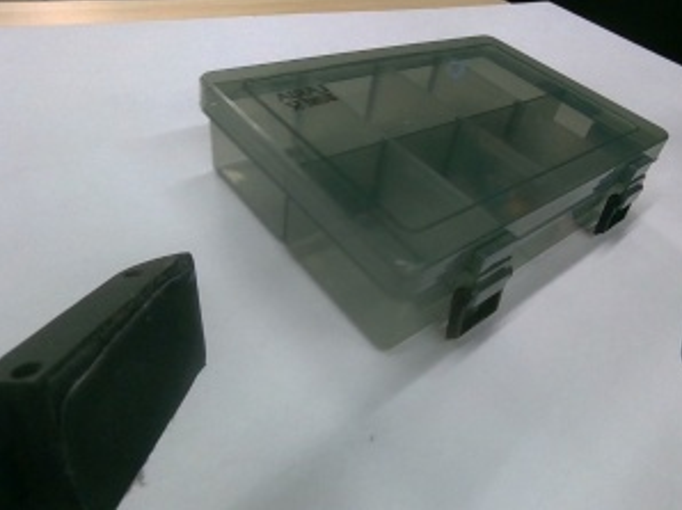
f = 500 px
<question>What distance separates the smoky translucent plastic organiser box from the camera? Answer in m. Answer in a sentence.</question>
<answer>The camera's distance to the smoky translucent plastic organiser box comes out to 0.210 m.</answer>
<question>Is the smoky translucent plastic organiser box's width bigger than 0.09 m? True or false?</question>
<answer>true</answer>
